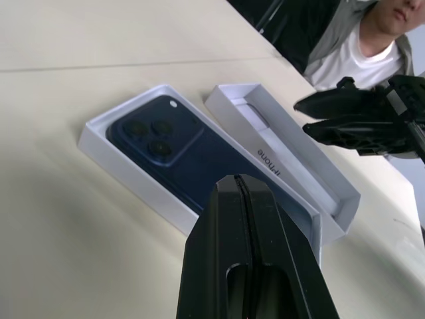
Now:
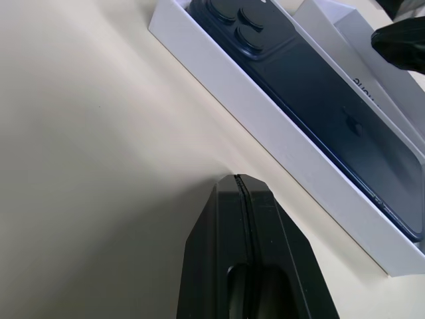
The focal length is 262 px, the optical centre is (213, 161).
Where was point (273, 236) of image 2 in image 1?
on the gripper
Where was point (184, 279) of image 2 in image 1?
on the gripper
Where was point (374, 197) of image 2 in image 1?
hidden
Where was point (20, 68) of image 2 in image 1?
out of view
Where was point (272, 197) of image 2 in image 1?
on the gripper
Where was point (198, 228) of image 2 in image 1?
on the gripper
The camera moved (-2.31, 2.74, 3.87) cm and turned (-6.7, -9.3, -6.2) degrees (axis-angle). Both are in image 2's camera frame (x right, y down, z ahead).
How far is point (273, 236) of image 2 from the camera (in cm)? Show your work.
Match in image 1: it moves with the camera, so can't triangulate
Depth by eye ≈ 6.1 cm
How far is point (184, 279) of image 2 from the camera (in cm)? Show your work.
Match in image 1: it moves with the camera, so can't triangulate
Depth by eye ≈ 5.6 cm
